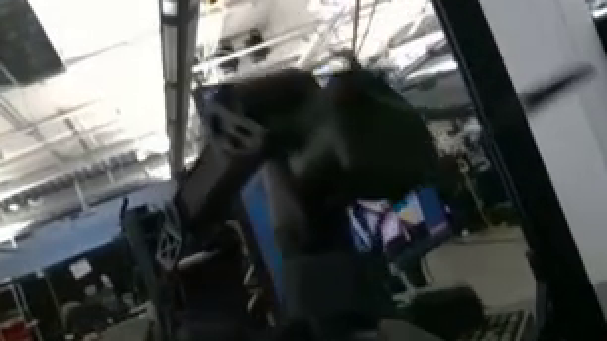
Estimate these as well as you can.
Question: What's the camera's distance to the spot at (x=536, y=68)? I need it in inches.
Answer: 159.4 inches

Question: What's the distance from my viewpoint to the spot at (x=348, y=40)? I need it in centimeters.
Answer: 532.5 centimeters

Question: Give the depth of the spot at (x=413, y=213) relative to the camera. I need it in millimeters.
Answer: 1416 millimeters

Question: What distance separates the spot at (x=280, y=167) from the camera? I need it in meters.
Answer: 0.429 meters

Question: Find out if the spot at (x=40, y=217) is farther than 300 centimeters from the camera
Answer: yes

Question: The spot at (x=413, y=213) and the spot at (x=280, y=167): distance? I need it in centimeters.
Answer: 102.1 centimeters

